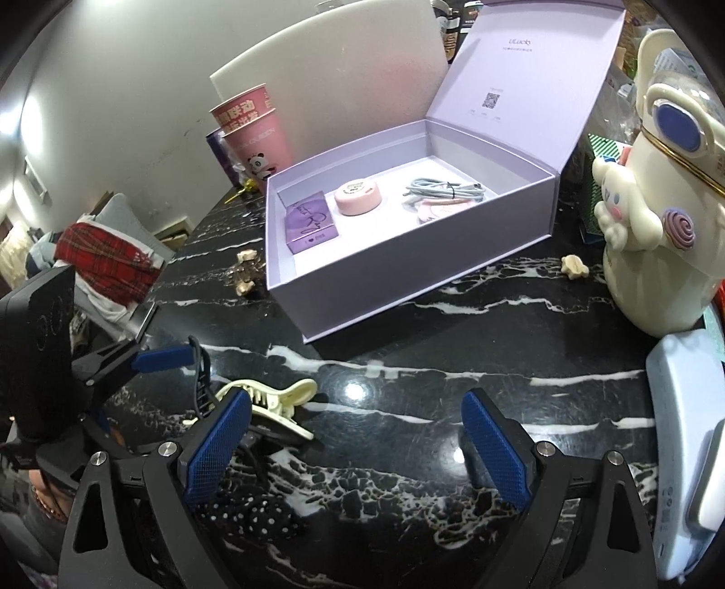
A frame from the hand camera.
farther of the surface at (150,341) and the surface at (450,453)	the surface at (150,341)
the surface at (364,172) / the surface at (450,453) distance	333 millimeters
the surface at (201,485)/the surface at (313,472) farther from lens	the surface at (313,472)
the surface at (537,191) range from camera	157 millimeters
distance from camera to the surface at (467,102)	227 millimeters
